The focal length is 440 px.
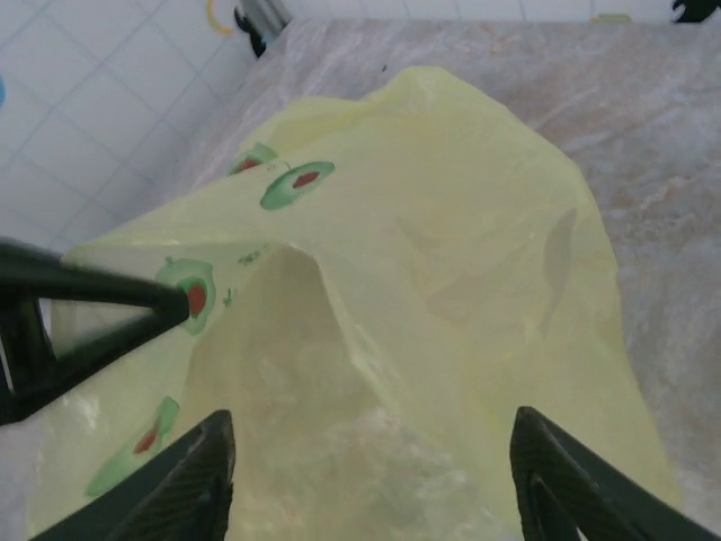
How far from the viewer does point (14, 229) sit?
0.566 m

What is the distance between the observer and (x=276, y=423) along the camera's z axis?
13.00 inches

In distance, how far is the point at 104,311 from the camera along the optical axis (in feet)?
0.637

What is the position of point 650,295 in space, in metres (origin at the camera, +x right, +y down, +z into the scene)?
(0.167, 0.014, 0.255)

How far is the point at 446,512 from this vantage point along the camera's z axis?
0.249 m

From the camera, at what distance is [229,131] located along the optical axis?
58.0 centimetres

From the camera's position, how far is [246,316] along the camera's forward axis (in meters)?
0.396

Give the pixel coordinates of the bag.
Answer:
(428,282)

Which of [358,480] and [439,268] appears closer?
[358,480]

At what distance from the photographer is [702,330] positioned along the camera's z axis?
235 millimetres

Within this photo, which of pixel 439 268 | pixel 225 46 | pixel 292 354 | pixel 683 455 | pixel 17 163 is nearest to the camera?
pixel 683 455

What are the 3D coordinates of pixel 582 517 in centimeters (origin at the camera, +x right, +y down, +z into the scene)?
(3.2, 3.6, 6.4)

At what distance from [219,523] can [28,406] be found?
5.40 inches

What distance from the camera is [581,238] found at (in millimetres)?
289

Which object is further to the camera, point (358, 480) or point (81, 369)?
point (358, 480)

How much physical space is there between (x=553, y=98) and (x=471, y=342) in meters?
0.218

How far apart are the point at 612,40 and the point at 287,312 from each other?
353 mm

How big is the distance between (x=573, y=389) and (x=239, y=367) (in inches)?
10.15
